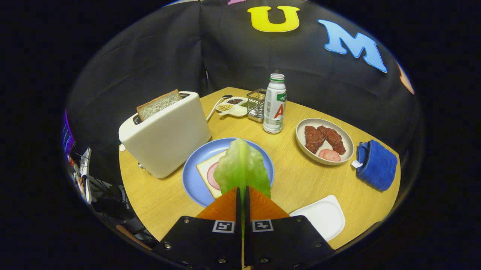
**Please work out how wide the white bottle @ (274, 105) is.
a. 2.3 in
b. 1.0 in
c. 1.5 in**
a. 2.3 in

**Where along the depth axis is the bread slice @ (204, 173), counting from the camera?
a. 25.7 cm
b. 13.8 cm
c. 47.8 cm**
a. 25.7 cm

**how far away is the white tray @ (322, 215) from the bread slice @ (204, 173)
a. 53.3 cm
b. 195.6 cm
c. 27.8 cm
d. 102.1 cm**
c. 27.8 cm

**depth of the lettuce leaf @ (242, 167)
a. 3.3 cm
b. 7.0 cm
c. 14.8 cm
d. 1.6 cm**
c. 14.8 cm

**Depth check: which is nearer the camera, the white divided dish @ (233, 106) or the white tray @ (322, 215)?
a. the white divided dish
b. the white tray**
b. the white tray

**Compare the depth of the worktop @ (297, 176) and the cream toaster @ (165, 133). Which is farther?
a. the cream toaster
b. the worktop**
b. the worktop

